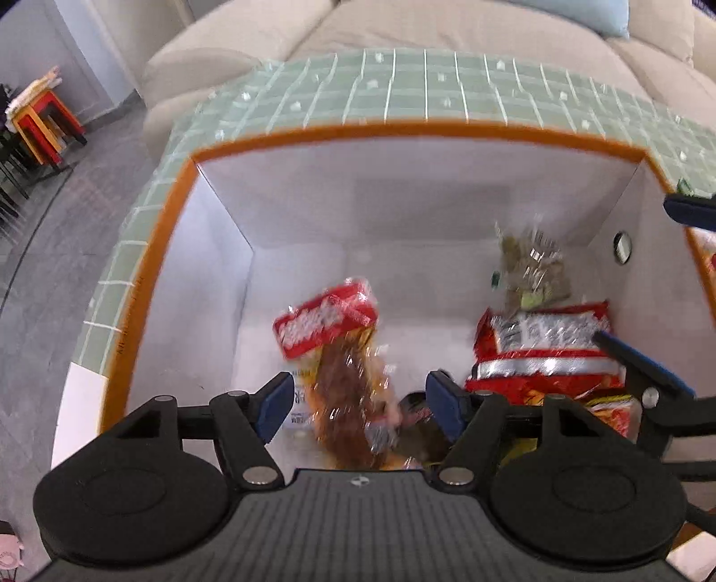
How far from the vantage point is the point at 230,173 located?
0.188 metres

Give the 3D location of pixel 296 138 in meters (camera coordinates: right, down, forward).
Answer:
(-0.035, -0.089, 0.168)

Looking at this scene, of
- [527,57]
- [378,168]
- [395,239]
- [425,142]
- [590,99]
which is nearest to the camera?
[425,142]

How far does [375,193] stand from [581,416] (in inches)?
6.78

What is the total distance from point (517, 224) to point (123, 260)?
1.228 ft

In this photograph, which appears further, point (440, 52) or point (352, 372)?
point (440, 52)

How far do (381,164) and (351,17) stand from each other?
610 millimetres

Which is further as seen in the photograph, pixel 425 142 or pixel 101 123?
pixel 101 123

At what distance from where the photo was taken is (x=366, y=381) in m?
0.142

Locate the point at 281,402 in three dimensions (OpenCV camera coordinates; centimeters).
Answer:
(-2.9, 3.8, 11.7)

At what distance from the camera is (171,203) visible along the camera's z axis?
157 mm

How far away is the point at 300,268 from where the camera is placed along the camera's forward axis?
9.84 inches

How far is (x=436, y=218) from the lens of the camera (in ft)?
0.713

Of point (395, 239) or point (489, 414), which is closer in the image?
point (489, 414)

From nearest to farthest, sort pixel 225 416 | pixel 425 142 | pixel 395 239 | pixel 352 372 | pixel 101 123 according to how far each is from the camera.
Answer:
1. pixel 225 416
2. pixel 352 372
3. pixel 425 142
4. pixel 395 239
5. pixel 101 123

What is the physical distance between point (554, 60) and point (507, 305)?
0.504 m

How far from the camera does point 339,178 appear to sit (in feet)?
0.635

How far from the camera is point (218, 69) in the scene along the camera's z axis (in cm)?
45.5

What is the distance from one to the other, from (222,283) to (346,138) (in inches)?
4.91

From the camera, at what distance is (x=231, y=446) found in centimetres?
6.8

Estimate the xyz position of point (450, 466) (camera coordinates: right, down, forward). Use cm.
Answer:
(1.9, 3.5, 6.2)

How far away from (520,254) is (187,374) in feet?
0.712

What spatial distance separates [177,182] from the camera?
0.161m
